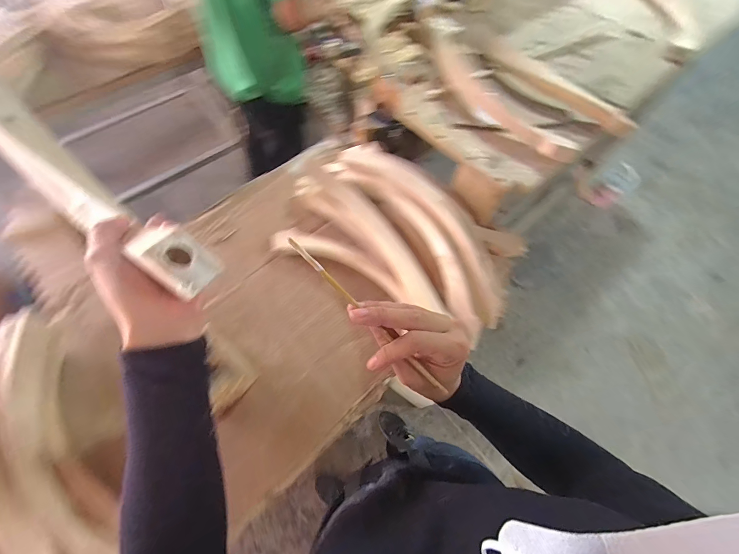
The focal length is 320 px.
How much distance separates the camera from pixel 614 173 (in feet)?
5.746

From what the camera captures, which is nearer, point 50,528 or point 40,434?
point 50,528

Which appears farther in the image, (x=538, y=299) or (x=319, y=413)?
(x=538, y=299)

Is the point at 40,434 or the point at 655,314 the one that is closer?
the point at 40,434

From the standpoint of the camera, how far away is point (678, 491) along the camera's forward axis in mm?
1216

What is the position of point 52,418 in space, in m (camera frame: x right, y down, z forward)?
(-0.546, 0.244, 0.553)

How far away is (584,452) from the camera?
340mm

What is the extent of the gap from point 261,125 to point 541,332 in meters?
1.519

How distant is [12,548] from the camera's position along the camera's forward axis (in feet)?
1.462

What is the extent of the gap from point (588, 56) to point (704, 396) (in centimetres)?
144.1

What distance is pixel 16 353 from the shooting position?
53.8 centimetres

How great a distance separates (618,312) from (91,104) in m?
2.478

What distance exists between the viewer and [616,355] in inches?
56.97

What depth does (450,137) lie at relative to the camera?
747mm

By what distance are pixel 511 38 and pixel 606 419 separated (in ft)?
5.159

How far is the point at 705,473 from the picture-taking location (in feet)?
4.055

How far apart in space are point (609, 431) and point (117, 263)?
68.67 inches

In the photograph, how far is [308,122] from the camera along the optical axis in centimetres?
118.3

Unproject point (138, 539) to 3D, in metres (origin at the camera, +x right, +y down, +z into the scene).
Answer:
(-0.176, 0.200, 0.244)

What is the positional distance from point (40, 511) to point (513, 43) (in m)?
1.725

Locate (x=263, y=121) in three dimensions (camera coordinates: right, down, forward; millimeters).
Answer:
(-386, -568, 1167)

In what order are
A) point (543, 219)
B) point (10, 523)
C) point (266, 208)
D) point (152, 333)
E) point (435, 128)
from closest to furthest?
point (152, 333)
point (10, 523)
point (435, 128)
point (266, 208)
point (543, 219)

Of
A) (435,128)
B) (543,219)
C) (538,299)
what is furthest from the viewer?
(543,219)
